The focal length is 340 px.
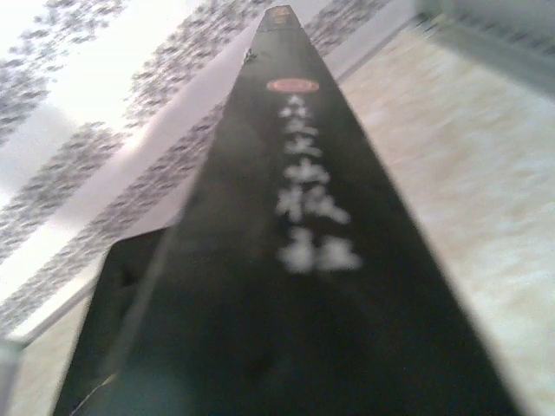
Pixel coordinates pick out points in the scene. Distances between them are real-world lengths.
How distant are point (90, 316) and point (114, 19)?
43.1 cm

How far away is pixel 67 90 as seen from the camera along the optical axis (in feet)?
1.757

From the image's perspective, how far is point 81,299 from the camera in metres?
0.795

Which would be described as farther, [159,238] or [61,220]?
[61,220]

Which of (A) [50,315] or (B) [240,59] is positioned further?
(A) [50,315]

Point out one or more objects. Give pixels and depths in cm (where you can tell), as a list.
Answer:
- pale speckled counter (495, 173): 36.5 cm
- black paperback book (304, 260)

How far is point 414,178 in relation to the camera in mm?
421

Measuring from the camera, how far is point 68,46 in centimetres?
49.8

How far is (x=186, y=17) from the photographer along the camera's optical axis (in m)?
0.515

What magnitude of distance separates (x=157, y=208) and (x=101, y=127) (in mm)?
201

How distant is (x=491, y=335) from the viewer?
296 mm

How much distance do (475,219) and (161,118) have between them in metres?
0.515

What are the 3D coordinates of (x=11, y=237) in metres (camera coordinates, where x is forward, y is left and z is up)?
(0.675, 0.532, -0.051)

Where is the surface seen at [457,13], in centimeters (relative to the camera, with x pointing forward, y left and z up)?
(55.2, -29.4, 32.5)

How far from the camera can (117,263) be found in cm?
52.6

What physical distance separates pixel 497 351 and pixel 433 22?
1.713ft

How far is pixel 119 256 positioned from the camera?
530 millimetres
